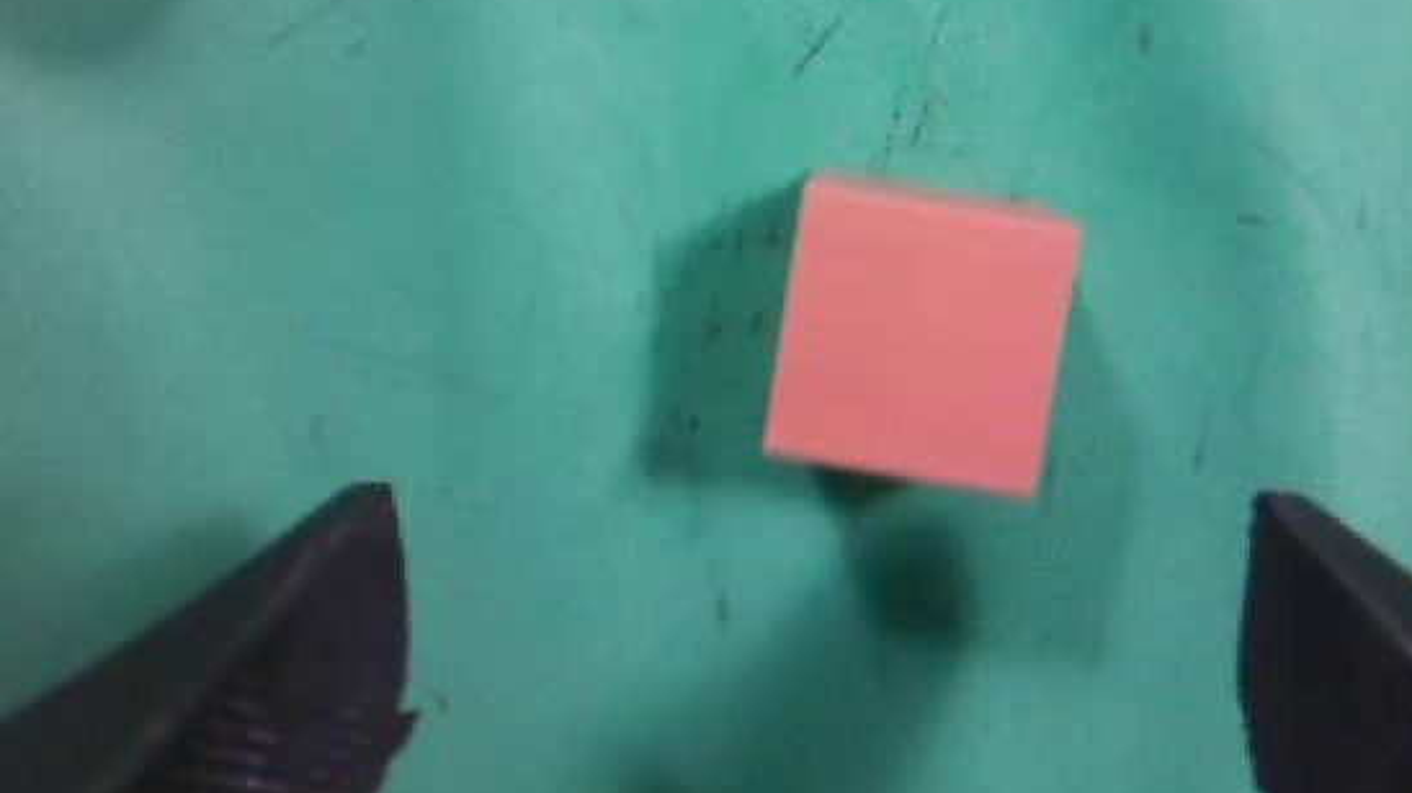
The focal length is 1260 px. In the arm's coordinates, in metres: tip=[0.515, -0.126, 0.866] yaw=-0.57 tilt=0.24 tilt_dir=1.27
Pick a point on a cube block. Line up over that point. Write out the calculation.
Cube block: at (926, 328)
Going straight down, the gripper lands at: (826, 419)
Error right in the image ≈ 0.011 m
Error up in the image ≈ 0.011 m
Image right, in the arm's axes = (cos(yaw), sin(yaw)) = (cos(-0.57), sin(-0.57)) = (0.842, -0.540)
Image up, in the arm's axes = (-sin(yaw), cos(yaw)) = (0.540, 0.842)
Move = error right × image right + error up × image up = 0.011 × (0.842, -0.540) + 0.011 × (0.540, 0.842) = (0.015, 0.003) m
Goal = tip + move = (0.515, -0.126) + (0.015, 0.003) = (0.530, -0.123) m
Distance to move = √(0.015² + 0.003²) = 0.015 m
Lined up before moving (within 0.02 m)? 0.015 < 0.02, so yes
